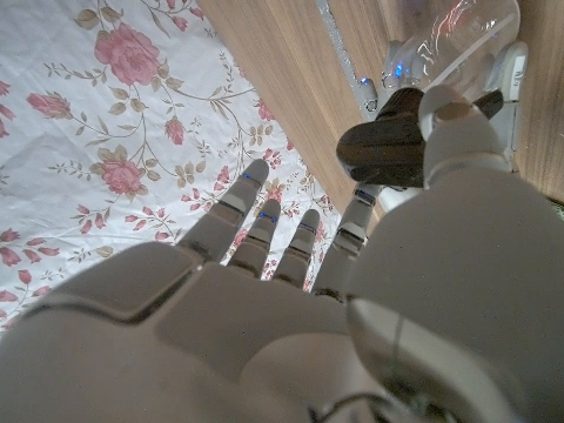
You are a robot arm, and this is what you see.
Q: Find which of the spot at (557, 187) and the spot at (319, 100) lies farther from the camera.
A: The spot at (319, 100), I'd say.
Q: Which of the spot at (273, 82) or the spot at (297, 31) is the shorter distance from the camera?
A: The spot at (297, 31), it seems.
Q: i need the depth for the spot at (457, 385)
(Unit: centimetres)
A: About 4.0 cm.
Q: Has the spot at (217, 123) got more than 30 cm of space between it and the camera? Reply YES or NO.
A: YES
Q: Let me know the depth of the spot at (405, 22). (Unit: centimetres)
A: The spot at (405, 22) sits about 27.3 cm away.
